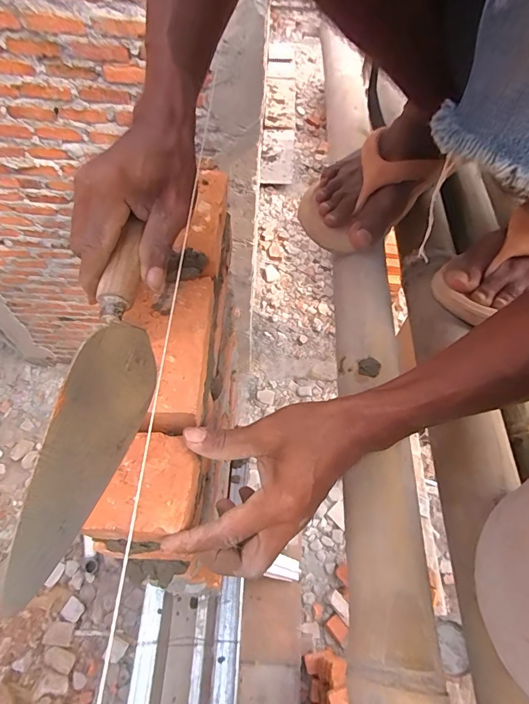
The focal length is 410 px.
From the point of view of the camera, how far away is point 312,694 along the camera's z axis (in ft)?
5.738

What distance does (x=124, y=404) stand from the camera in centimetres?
28.8

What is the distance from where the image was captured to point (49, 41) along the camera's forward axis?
3.778ft

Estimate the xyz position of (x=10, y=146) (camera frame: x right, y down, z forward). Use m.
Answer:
(-0.850, -0.685, 1.389)

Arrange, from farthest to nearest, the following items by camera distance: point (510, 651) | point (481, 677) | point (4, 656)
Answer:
point (4, 656)
point (481, 677)
point (510, 651)

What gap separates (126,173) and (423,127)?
32.5 cm

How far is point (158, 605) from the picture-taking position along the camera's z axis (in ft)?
1.997

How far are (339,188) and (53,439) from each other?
0.397 m

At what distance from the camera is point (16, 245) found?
1.748 m

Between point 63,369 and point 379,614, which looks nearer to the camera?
point 379,614

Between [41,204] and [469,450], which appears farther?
[41,204]

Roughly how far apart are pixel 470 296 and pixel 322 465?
0.248m

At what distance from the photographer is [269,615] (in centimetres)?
194.0

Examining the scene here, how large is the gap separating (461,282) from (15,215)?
5.732ft

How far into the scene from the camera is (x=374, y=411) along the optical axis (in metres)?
0.290

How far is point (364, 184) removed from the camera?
1.486 ft

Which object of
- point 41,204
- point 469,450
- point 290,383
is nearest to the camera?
point 469,450

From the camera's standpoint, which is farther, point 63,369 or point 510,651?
point 63,369

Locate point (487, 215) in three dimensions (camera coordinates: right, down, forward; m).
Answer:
(0.265, -0.162, 0.497)

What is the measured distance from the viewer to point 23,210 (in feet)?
5.257

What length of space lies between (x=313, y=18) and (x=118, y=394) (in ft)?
2.918

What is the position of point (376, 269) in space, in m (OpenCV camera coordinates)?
(0.121, -0.088, 0.447)

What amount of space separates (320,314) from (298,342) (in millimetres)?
299
